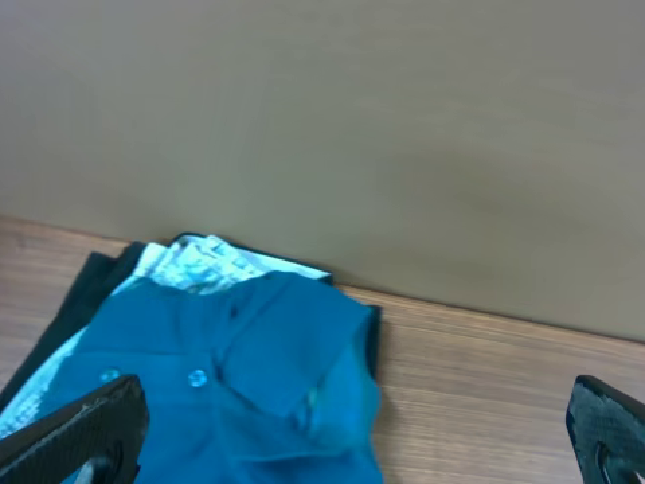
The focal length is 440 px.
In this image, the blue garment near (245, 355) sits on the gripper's left.
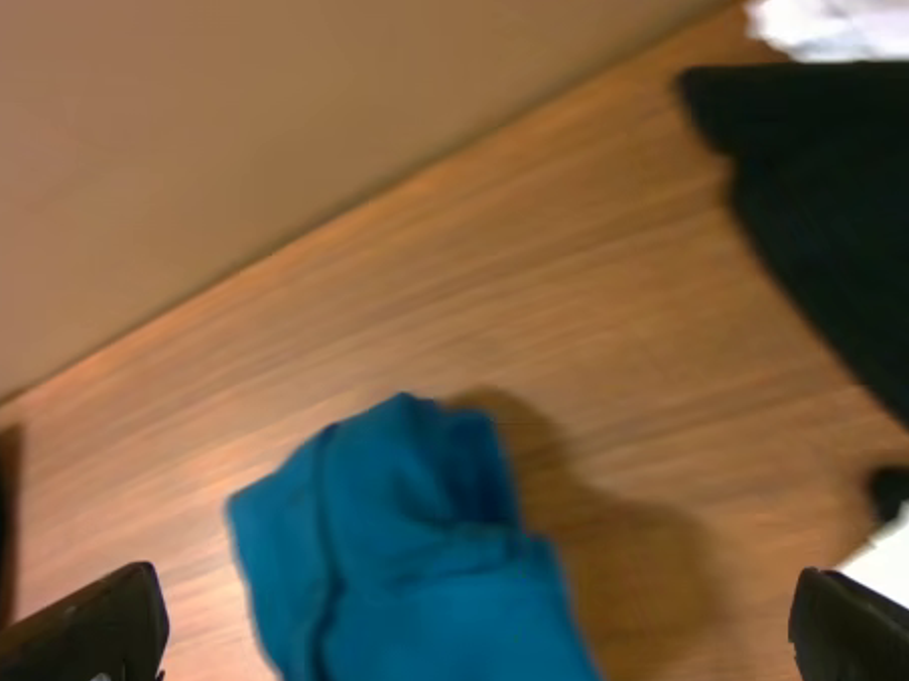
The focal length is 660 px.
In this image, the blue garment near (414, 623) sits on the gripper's left.
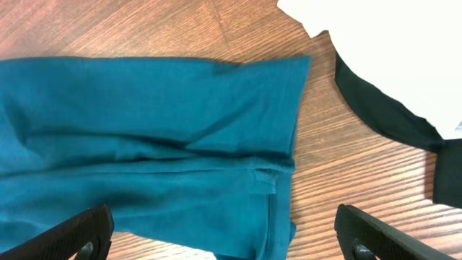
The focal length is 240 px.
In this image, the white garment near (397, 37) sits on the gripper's right.
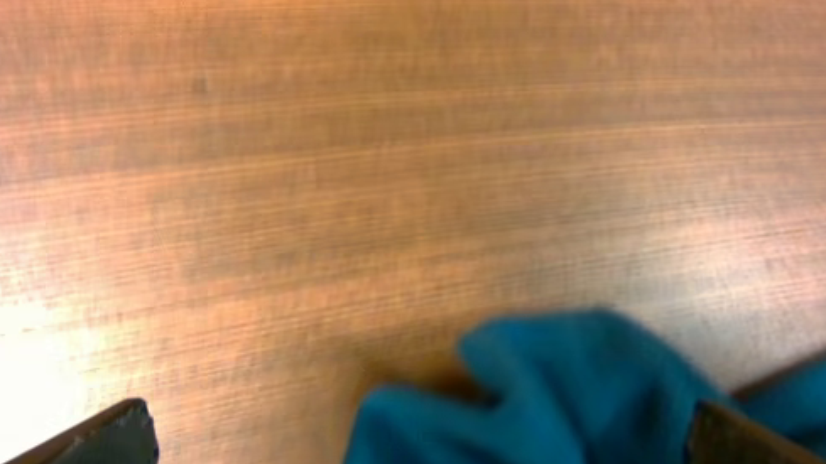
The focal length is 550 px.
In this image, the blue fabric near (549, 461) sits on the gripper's right.
